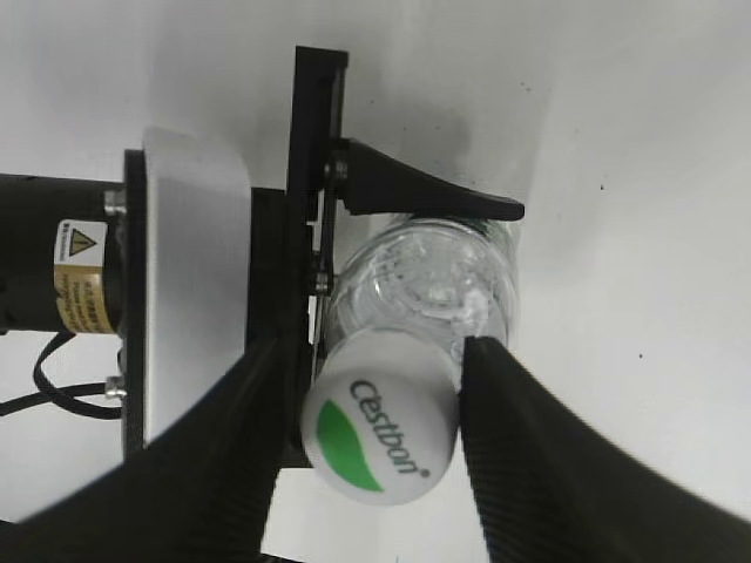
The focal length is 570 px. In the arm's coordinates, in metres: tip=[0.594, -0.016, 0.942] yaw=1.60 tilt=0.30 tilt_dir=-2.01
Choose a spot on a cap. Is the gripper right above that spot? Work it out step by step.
Cap: pixel (378, 438)
Where the gripper would land: (373, 379)
Error right in the picture ≈ 0.005 m
Error up in the picture ≈ -0.004 m
Picture right, in the arm's axes = (cos(yaw), sin(yaw)) = (cos(1.60), sin(1.60)) = (-0.029, 1.000)
Picture up, in the arm's axes = (-sin(yaw), cos(yaw)) = (-1.000, -0.029)
Move = error right × picture right + error up × picture up = 0.005 × (-0.029, 1.000) + (-0.004) × (-1.000, -0.029) = (0.004, 0.005) m
Goal = tip + move = (0.594, -0.016) + (0.004, 0.005) = (0.598, -0.011) m
Length of the move = √(0.004² + 0.005²) = 0.006 m
Lined up (within 0.02 m)? 0.006 < 0.02, so yes
